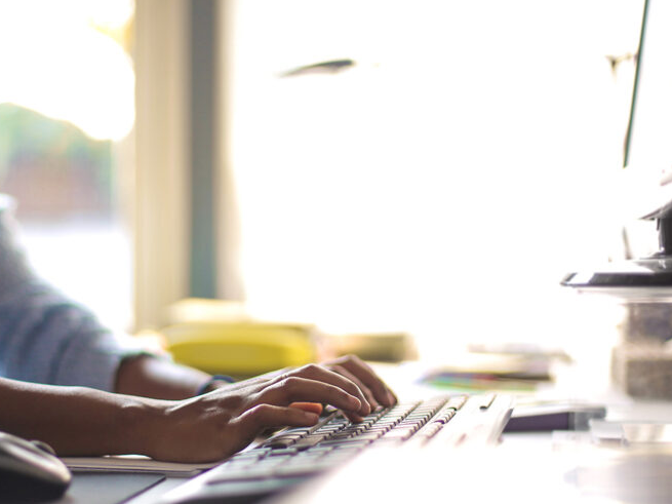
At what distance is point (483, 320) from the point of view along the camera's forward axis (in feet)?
7.99

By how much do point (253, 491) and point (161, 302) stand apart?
237 centimetres

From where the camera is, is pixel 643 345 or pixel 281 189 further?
pixel 281 189

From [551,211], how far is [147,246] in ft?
4.04

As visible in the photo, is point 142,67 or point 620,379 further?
point 142,67

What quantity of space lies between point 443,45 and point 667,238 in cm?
171

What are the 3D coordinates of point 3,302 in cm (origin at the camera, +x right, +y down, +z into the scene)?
(-50, 8, 132)

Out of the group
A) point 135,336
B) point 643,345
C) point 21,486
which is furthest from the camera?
point 135,336

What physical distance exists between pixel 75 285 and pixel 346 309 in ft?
2.84

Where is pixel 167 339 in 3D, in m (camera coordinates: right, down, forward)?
(-0.37, 0.19, 1.93)

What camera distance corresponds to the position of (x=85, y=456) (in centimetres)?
77

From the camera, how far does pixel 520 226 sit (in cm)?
240

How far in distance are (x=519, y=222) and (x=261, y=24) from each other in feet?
3.36

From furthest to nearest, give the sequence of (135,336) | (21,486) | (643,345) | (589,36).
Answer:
(135,336)
(589,36)
(643,345)
(21,486)

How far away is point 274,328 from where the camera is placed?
6.32 feet

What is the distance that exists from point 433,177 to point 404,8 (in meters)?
0.48

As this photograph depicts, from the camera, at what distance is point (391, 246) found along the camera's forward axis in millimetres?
2558

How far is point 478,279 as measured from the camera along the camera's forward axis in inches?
96.5

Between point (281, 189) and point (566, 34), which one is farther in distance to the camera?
point (281, 189)

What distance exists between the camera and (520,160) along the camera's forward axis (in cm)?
238

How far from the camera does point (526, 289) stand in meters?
2.39

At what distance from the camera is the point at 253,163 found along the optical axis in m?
2.77

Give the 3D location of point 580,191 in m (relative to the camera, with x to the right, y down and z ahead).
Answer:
(0.59, -0.15, 2.25)
